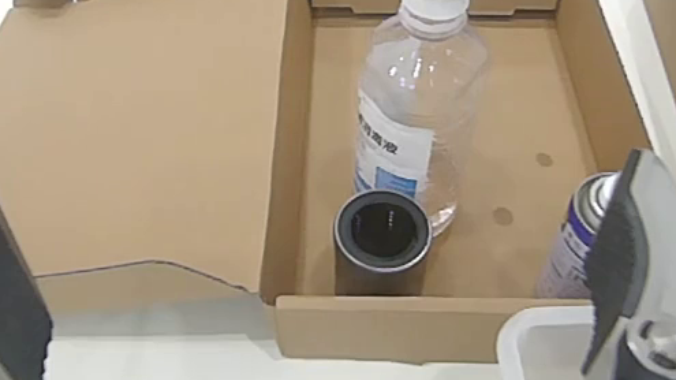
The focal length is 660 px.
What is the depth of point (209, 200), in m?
0.37
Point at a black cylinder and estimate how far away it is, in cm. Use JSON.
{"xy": [378, 243], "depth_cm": 35.3}
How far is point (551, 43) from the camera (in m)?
0.52
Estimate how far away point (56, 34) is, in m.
0.55
